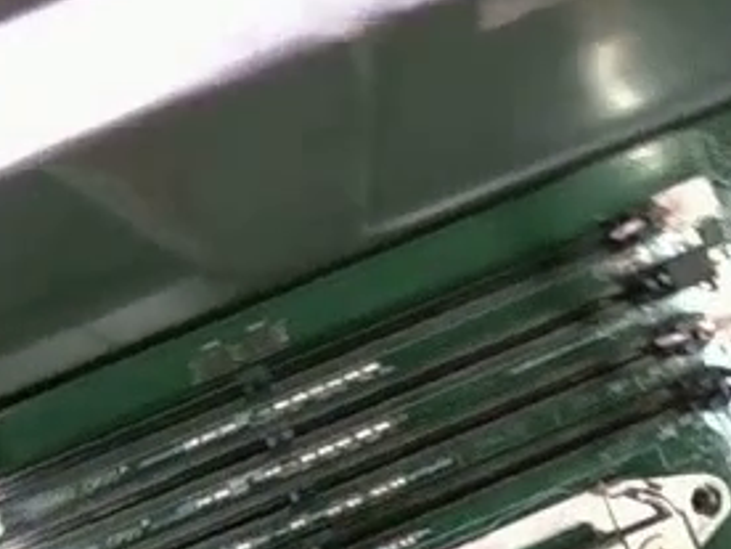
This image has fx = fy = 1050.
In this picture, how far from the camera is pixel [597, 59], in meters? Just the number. 0.125
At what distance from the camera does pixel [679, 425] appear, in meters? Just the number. 0.185
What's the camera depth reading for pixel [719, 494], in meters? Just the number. 0.183
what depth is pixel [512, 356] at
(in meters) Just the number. 0.184
